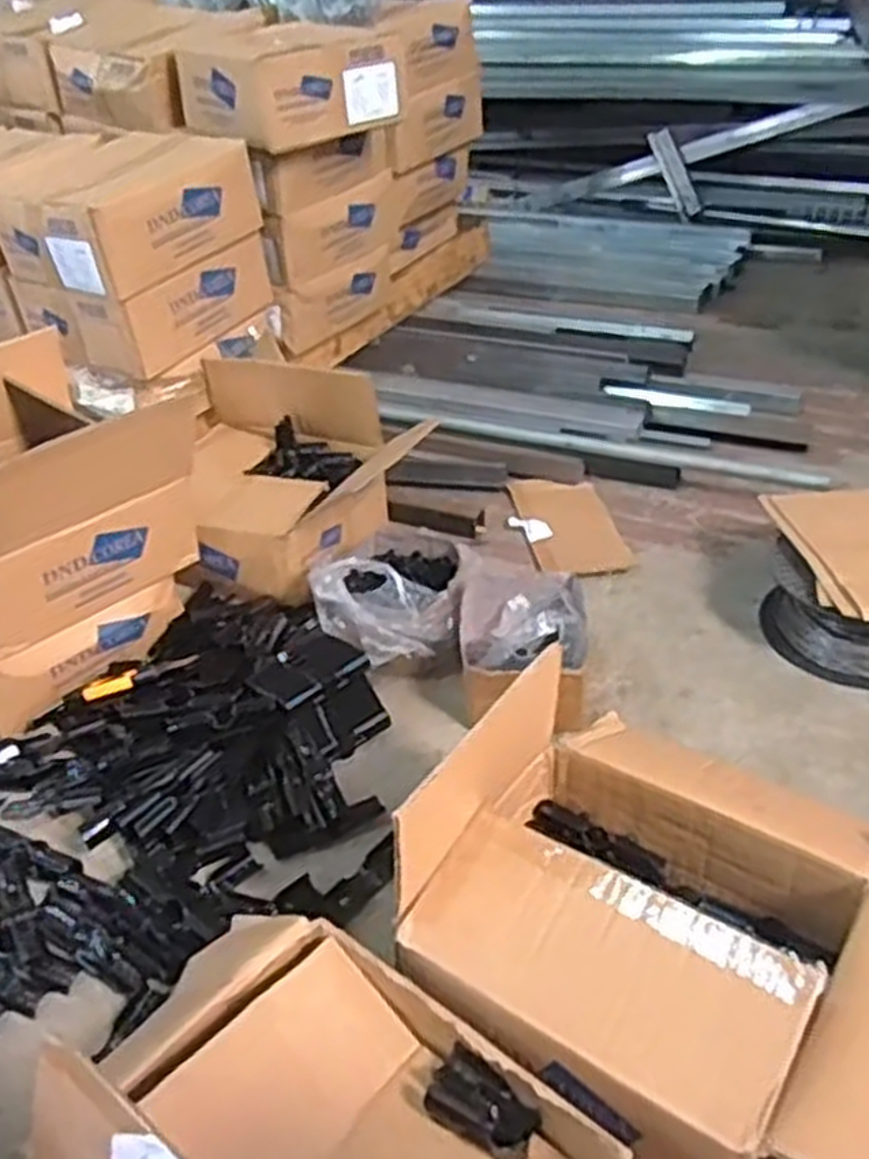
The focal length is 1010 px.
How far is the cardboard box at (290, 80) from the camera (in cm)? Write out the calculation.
Edge pixels: (180, 102), (404, 69)
Real size ≈ 38.5 cm
Size in pixels = √((404 − 180)² + (102 − 69)²) = 226 px
Depth = focal length × real size ÷ size in pixels = 1010 × 38.5 ÷ 226 = 172.1 cm
